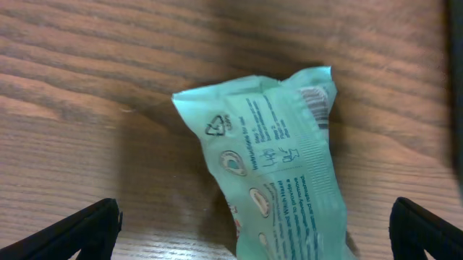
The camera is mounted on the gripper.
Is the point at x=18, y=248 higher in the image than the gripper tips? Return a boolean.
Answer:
False
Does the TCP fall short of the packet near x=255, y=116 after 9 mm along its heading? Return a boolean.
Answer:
True
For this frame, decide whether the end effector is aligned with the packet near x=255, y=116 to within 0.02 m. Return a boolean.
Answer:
False
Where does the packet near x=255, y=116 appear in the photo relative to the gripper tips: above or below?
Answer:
Above
